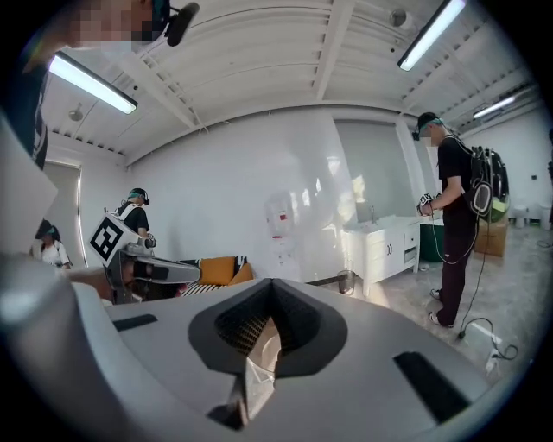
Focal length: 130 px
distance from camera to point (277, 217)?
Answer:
The scene depth at point (277, 217) is 1.48 metres.
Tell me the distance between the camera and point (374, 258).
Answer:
Looking through the camera, point (374, 258) is about 1.22 metres away.
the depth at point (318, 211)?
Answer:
Along the camera's viewing axis, point (318, 211) is 1.70 metres out.
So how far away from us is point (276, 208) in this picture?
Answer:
Looking through the camera, point (276, 208) is about 1.47 metres away.
